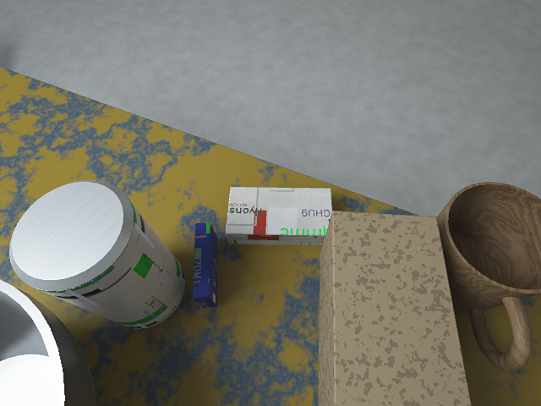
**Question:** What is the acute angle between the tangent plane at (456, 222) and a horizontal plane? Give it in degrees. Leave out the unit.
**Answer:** 87

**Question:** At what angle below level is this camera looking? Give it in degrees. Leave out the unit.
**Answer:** 60

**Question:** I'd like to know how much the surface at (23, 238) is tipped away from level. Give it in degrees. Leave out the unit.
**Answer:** 0

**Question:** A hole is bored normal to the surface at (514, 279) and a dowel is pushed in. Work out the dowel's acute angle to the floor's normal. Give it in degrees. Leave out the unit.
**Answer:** 87

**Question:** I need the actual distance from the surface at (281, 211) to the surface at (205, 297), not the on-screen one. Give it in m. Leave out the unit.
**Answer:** 0.096

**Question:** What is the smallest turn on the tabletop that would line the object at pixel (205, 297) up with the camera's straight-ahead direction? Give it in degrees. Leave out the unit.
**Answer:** 2

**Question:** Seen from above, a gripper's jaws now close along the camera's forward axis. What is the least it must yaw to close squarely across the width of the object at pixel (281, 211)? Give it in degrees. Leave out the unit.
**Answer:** 2

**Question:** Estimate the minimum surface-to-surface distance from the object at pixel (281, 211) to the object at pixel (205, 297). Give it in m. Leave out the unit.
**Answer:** 0.010

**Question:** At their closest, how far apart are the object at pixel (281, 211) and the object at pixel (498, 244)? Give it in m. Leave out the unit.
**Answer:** 0.069

